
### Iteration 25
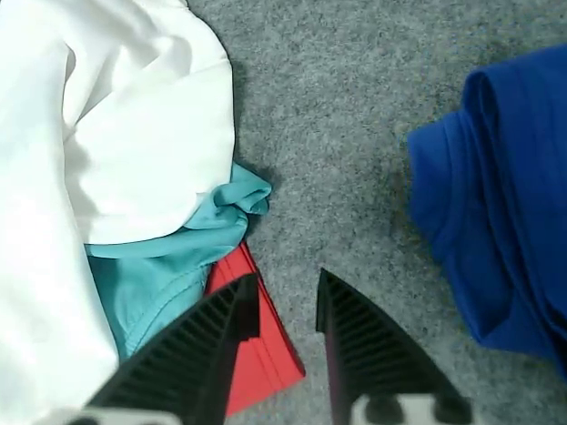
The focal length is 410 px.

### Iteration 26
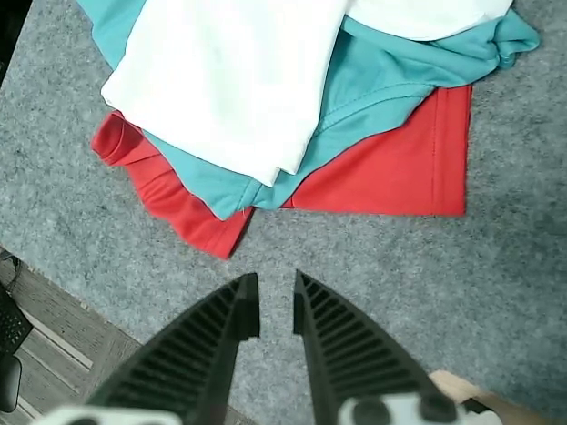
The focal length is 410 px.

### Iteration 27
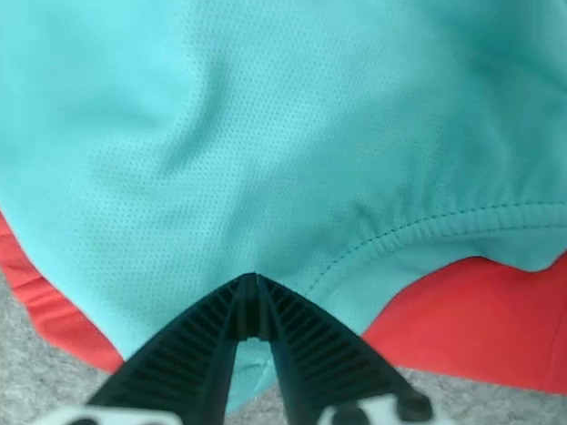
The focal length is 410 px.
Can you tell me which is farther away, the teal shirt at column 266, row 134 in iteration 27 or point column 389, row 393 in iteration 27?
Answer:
The teal shirt at column 266, row 134 in iteration 27
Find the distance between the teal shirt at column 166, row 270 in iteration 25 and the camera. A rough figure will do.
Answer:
22 cm
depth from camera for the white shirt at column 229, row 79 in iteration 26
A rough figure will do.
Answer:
25 cm
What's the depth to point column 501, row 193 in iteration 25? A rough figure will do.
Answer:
18 cm
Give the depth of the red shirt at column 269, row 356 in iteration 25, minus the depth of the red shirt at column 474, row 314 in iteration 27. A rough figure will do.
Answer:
6 cm
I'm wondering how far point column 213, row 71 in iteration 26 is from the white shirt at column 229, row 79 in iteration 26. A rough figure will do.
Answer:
1 cm
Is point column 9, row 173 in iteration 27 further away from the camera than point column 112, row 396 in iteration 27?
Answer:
Yes
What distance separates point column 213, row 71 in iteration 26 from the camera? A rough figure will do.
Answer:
25 cm
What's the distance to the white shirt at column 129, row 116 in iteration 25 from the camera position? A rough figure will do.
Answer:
23 cm
